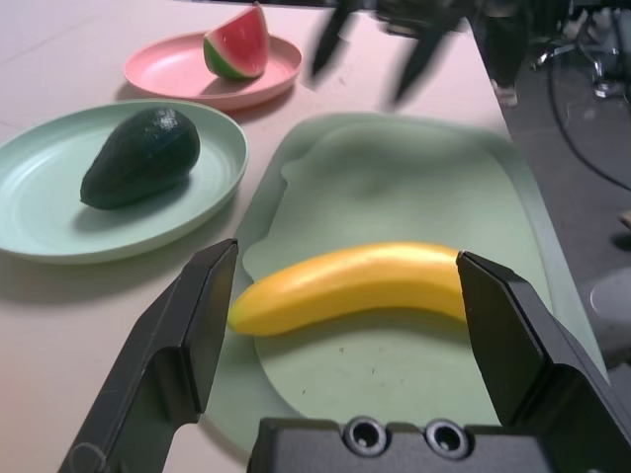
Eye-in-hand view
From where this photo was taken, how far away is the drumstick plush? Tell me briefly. I can't find the drumstick plush in this picture.
is there a round pink plate here Yes
